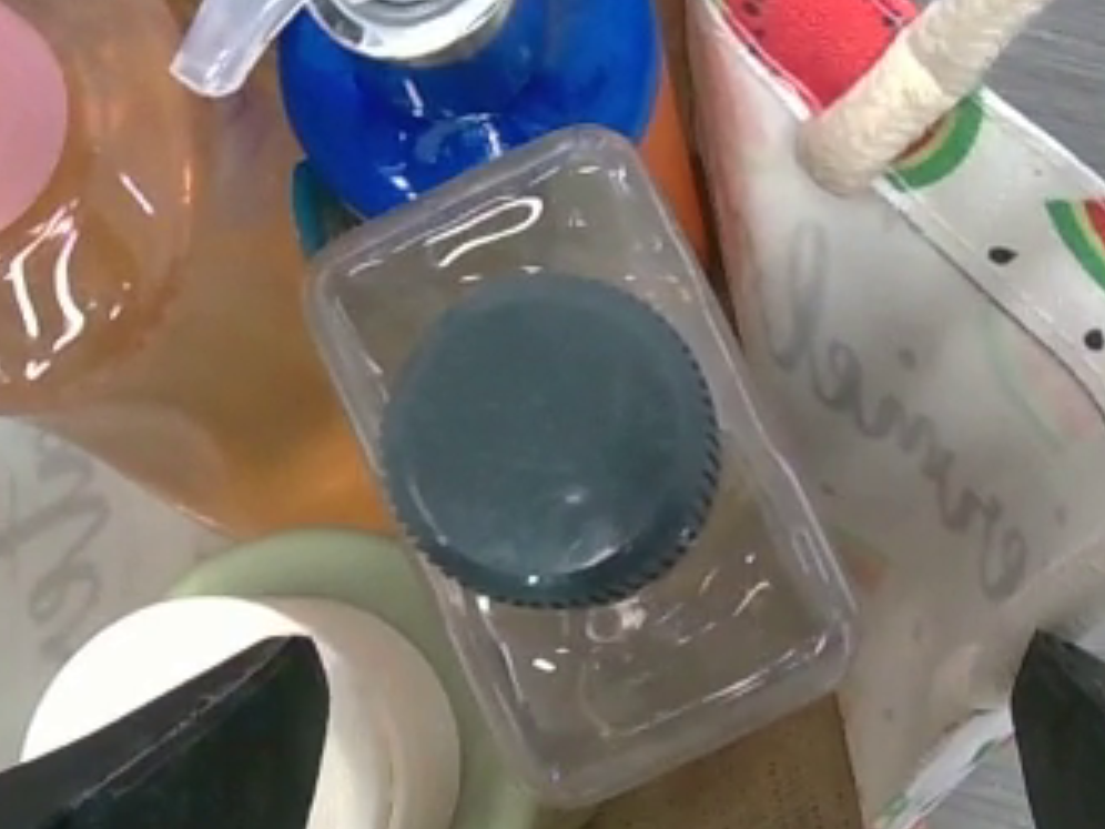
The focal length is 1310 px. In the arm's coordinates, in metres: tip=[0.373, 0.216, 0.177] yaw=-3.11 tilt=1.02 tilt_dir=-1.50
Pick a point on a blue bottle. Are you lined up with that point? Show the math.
Blue bottle: pixel (454, 4)
Spot straight below the gripper: (665, 667)
Gap right in the picture ≈ -0.024 m
Gap up in the picture ≈ 0.080 m
Picture right, in the arm's axes = (cos(yaw), sin(yaw)) = (cos(-3.11), sin(-3.11)) = (-1.000, -0.032)
Picture up, in the arm's axes = (-sin(yaw), cos(yaw)) = (0.032, -1.000)
Move = gap right × picture right + gap up × picture up = -0.024 × (-1.000, -0.032) + 0.080 × (0.032, -1.000) = (0.027, -0.079) m
Target = tip + move = (0.373, 0.216) + (0.027, -0.079) = (0.400, 0.137) m
Length of the move = √(0.027² + (-0.079)²) = 0.083 m
Lined up (within 0.02 m)? 0.083 ≥ 0.02, so no
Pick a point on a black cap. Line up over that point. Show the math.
Black cap: pixel (550, 421)
Spot straight below the gripper: (665, 667)
Gap right in the picture ≈ -0.009 m
Gap up in the picture ≈ 0.024 m
Picture right, in the arm's axes = (cos(yaw), sin(yaw)) = (cos(-3.11), sin(-3.11)) = (-1.000, -0.032)
Picture up, in the arm's axes = (-sin(yaw), cos(yaw)) = (0.032, -1.000)
Move = gap right × picture right + gap up × picture up = -0.009 × (-1.000, -0.032) + 0.024 × (0.032, -1.000) = (0.010, -0.024) m
Target = tip + move = (0.373, 0.216) + (0.010, -0.024) = (0.383, 0.192) m
Length of the move = √(0.010² + (-0.024)²) = 0.026 m
Already lined up (within 0.02 m)? 0.026 ≥ 0.02, so no
